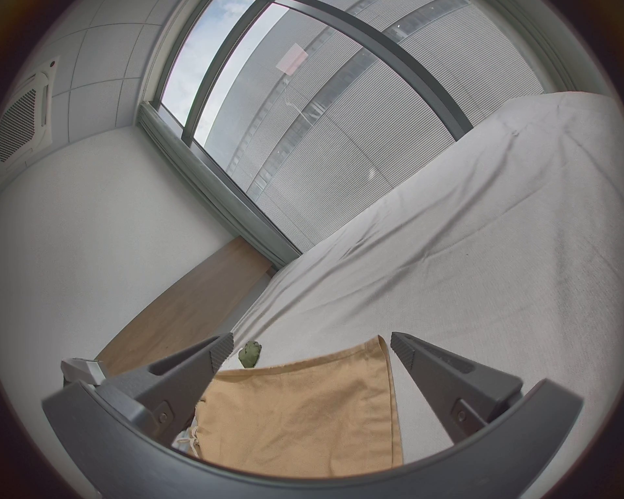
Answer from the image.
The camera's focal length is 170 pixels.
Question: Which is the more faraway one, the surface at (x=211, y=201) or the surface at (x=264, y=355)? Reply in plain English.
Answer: The surface at (x=211, y=201), I'd say.

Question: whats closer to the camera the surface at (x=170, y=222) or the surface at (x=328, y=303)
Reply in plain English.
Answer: The surface at (x=328, y=303) is nearer the lens.

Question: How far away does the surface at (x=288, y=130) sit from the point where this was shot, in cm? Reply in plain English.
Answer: The depth is 97.7 cm.

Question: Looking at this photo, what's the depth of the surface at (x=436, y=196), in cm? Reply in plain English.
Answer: I'd estimate 37.4 cm.

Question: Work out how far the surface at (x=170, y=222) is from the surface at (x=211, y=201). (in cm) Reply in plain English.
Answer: Close to 38.1 cm.

